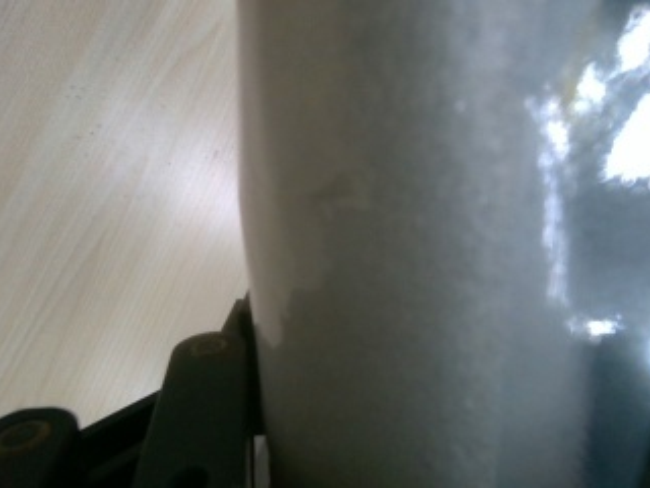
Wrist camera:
[request] Who's closer to the camera, the spot at pixel (x=11, y=51) or the spot at pixel (x=131, y=328)?
Options: the spot at pixel (x=11, y=51) | the spot at pixel (x=131, y=328)
[reply] the spot at pixel (x=11, y=51)
[request] How much more distant from the viewpoint is the spot at pixel (x=39, y=70) than the spot at pixel (x=189, y=367)?
Options: 4.0 in | 5.7 in
[reply] 4.0 in
[request] Depth estimate for the spot at pixel (x=47, y=247), please.
Options: 22.1 in | 8.3 in | 5.1 in | 13.5 in
[reply] 8.3 in
[request] How far is the spot at pixel (x=120, y=385) from where the picture was taken?
Options: 7.4 in | 4.3 in | 22.6 in | 13.0 in
[reply] 13.0 in
[request] Is the spot at pixel (x=70, y=76) less than 3.4 in from the camera?
Options: No | Yes
[reply] No
